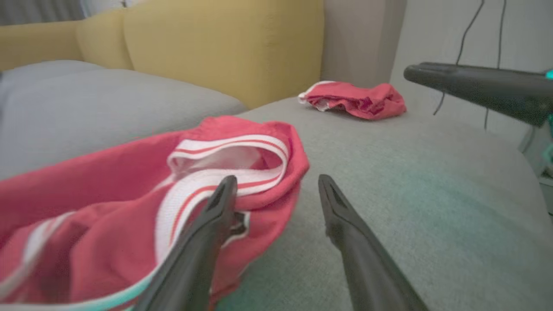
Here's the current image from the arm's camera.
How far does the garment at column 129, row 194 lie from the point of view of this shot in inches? 5.1
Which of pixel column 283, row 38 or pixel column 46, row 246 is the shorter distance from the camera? pixel column 46, row 246
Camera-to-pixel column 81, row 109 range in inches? 19.0
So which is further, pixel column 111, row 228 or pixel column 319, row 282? pixel column 319, row 282
